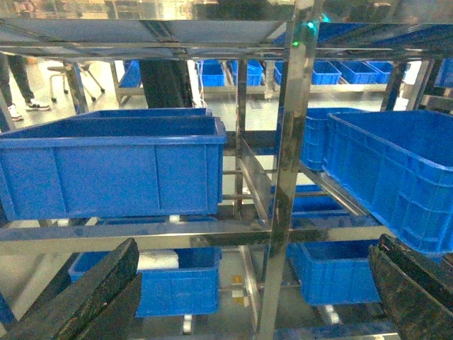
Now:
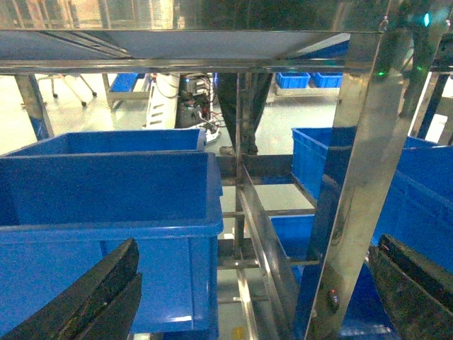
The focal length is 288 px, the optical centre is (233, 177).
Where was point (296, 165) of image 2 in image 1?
hidden
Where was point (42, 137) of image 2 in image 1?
[80, 113]
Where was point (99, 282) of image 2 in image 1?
on the gripper
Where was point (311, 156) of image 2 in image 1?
hidden
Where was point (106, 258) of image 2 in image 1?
on the gripper
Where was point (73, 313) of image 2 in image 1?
on the gripper
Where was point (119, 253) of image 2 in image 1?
on the gripper
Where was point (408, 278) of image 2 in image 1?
on the gripper
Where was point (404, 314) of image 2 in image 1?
on the gripper
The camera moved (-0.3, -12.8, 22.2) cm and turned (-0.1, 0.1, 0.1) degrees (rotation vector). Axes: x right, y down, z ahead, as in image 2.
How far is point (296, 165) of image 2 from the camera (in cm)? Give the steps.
In image 1: hidden, so can't triangulate
Depth: about 99.2 cm
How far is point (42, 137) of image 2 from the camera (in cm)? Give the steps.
In image 1: (80, 113)
Lens distortion: small
Without the rotation = (80, 113) rotated by (0.1, -0.1, -0.1) degrees = (79, 113)
Shift in x = 79 - 42 = 37 px
Pixels from centre = 79 - 233 = -154 px
Depth = (focal length * move right - pixels from centre * move ahead) / shift = (288 * (-0.3) - (-154) * 22.2) / 37 = (-86.4 - (-3418.8)) / 37 = 3332.4 / 37 = 90.1 cm
